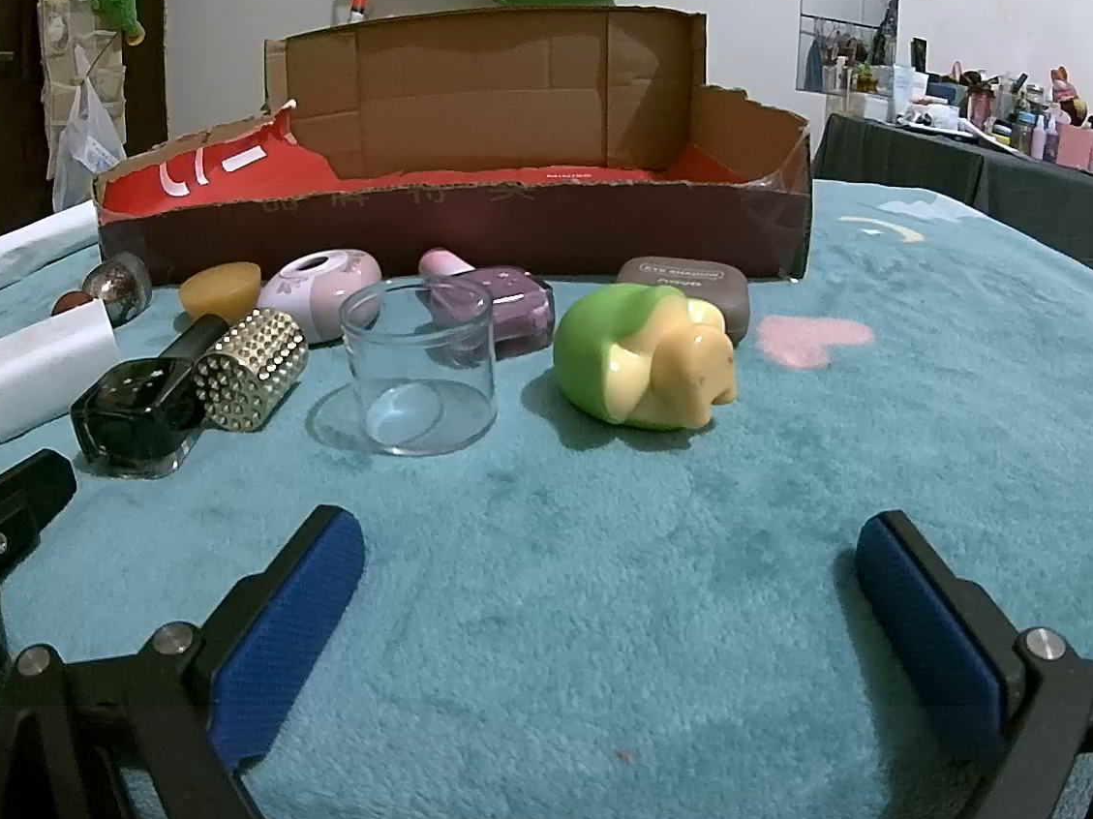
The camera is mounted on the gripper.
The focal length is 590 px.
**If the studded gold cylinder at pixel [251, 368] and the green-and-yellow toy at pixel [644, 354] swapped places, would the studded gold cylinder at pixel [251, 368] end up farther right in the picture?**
yes

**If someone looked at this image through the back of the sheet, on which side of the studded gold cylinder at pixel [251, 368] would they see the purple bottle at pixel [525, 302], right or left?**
left

